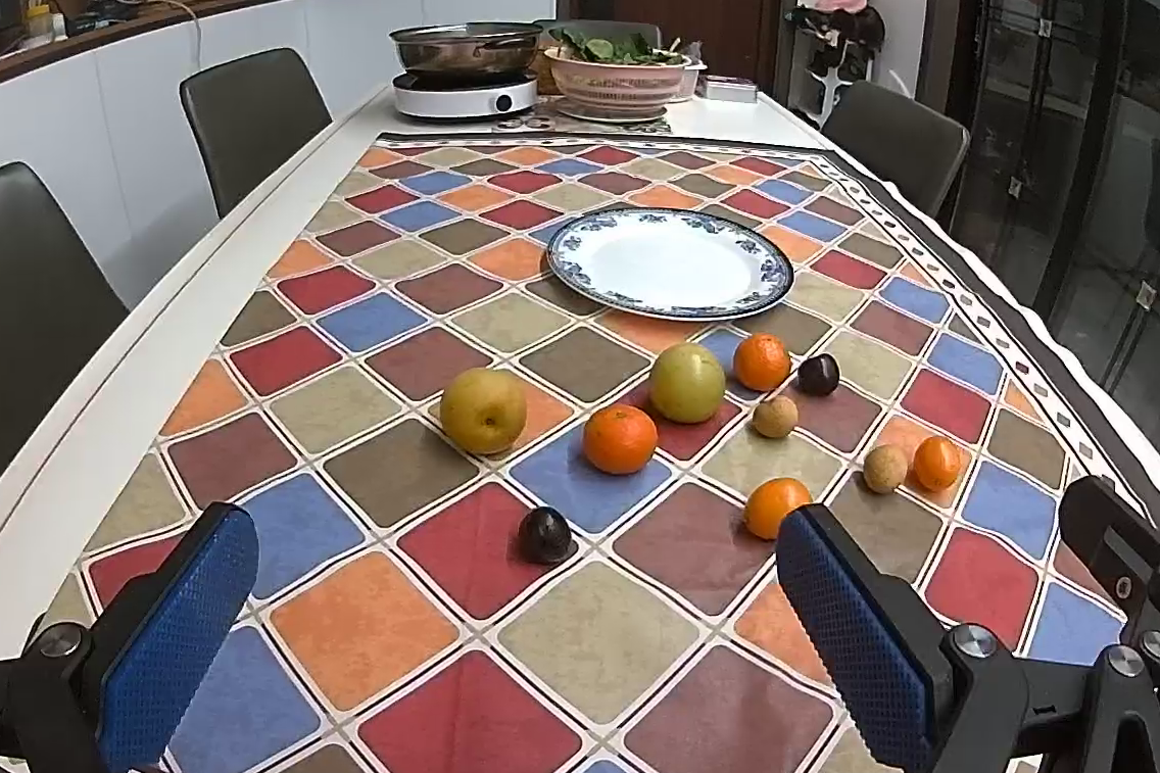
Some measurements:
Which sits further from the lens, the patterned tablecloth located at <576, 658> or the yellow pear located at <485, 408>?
The yellow pear
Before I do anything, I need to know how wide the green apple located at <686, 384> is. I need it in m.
0.047 m
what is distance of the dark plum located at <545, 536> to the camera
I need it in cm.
28.3 cm
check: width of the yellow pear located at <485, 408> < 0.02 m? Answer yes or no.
No
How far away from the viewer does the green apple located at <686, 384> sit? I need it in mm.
357 mm
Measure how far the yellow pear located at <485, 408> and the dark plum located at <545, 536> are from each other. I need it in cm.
8.0 cm
